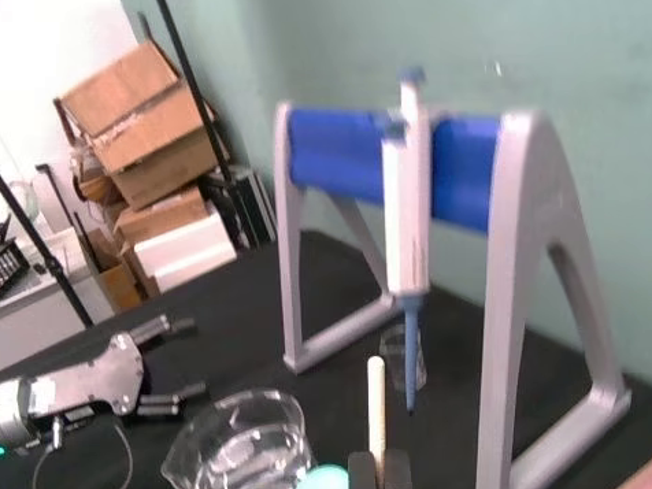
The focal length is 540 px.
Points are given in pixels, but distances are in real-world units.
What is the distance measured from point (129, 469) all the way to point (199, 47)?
164.5 centimetres

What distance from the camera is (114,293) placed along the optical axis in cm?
229.5

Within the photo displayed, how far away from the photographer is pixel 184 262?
1868mm

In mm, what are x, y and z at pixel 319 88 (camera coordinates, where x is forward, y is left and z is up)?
(1296, 13, 368)

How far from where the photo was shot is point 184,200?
1.87 meters

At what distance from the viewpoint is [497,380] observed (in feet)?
1.09

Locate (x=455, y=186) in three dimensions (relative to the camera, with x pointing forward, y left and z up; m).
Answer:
(0.345, -0.083, 0.037)

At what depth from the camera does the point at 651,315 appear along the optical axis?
745mm

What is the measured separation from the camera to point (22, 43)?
2.39 meters

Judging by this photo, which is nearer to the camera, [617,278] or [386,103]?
[617,278]

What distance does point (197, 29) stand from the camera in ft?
5.99

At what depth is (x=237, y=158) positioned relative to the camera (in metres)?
2.07

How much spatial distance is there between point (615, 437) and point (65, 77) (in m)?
2.67

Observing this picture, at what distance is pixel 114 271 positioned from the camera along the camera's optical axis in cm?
226.7

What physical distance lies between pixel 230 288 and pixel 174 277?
1.10 m

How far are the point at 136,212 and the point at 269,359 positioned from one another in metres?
1.45

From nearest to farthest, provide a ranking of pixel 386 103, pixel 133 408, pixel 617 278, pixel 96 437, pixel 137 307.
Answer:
1. pixel 133 408
2. pixel 96 437
3. pixel 617 278
4. pixel 137 307
5. pixel 386 103

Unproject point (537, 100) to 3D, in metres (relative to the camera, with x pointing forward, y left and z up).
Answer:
(0.766, -0.302, 0.205)

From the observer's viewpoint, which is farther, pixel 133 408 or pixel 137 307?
pixel 137 307

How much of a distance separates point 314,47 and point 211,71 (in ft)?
2.48

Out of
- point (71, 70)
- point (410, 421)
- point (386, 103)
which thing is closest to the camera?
point (410, 421)

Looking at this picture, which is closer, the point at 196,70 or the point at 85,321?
the point at 85,321

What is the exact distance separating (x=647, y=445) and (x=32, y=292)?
1270mm
